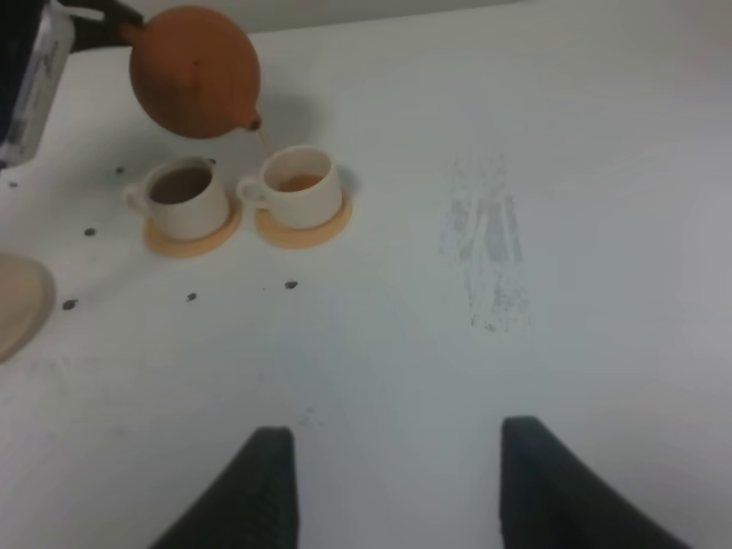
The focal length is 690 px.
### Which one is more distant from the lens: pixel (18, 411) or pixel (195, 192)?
Pixel (195, 192)

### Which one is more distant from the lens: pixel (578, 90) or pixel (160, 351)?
Pixel (578, 90)

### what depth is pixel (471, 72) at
About 61.5 centimetres

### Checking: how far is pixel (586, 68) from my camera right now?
About 59.4 centimetres

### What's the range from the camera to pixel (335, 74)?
About 64.4 centimetres

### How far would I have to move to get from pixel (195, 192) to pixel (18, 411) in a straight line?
About 19.2 centimetres

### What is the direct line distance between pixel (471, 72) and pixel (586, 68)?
About 9.6 centimetres

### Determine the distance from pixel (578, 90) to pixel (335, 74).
About 21.8 centimetres

